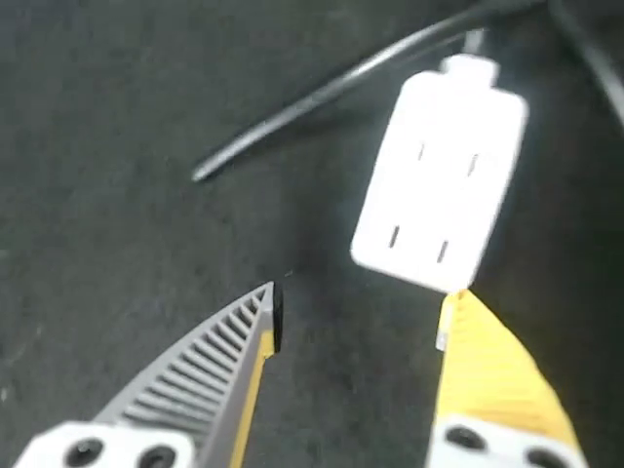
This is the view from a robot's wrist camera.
Prompt: What distance separates point (x=148, y=157) from the camera? [cm] Digits only.
Response: 13

Prompt: Of point (x=190, y=292) and point (x=182, y=380), which lies nearer to the camera?
Response: point (x=182, y=380)

Prompt: What's the distance to the white outlet socket at (x=439, y=186) from the camera position? [cm] Digits only.
Response: 11

Prompt: Distance of point (x=605, y=367) from the lens? [cm] Digits only.
Response: 13

Prompt: i need the depth for point (x=307, y=138)
[cm] Digits only.
Response: 12

